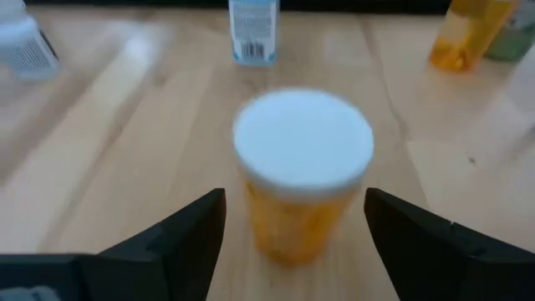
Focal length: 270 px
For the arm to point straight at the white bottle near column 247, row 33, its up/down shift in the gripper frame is 6.8 cm up.
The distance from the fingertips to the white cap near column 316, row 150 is 3.4 cm.
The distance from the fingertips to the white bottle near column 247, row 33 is 15.4 cm.
